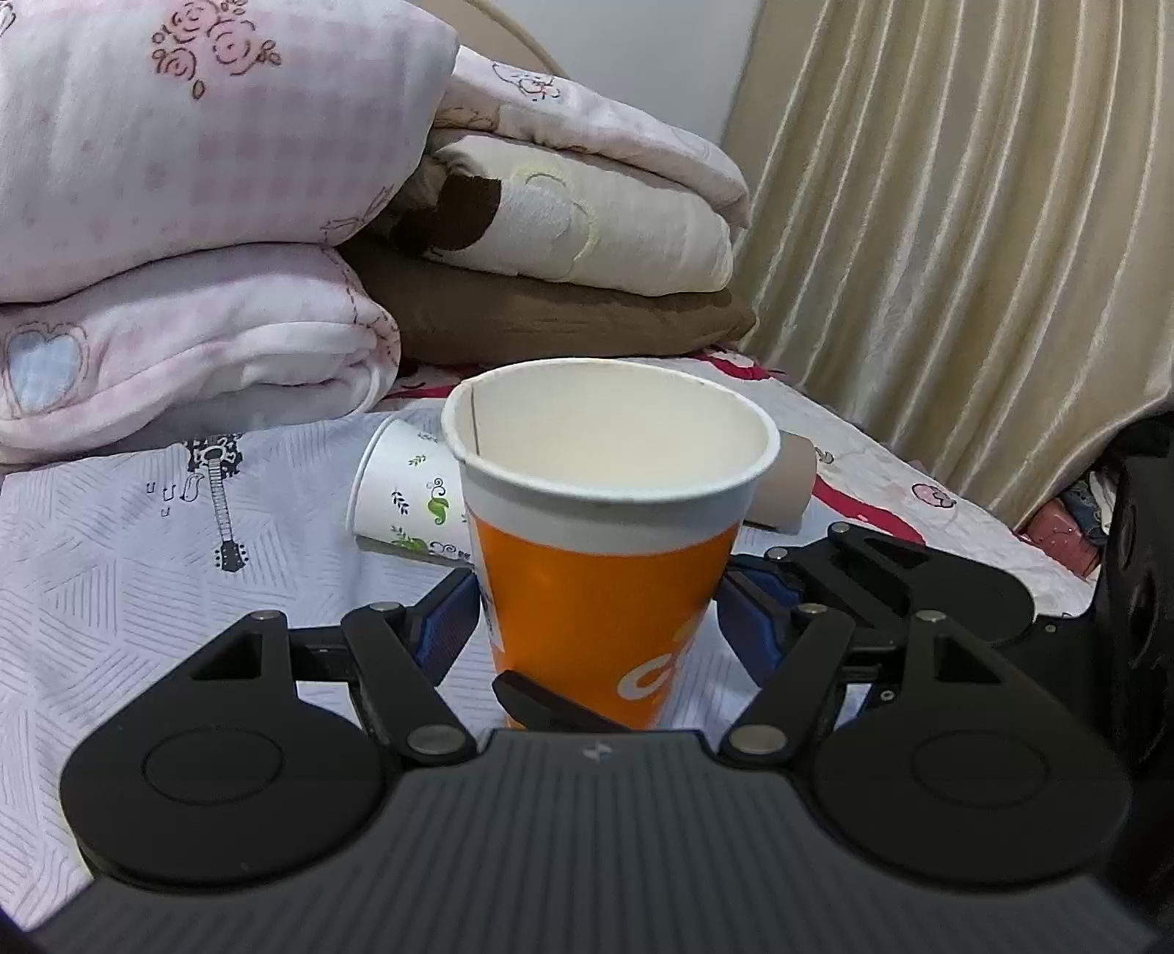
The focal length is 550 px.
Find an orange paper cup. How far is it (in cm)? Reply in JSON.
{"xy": [588, 544], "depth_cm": 10.8}
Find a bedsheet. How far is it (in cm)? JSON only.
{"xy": [128, 558], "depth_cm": 20.2}
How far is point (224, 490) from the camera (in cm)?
27.0
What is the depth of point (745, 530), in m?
0.401
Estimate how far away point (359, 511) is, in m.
0.253
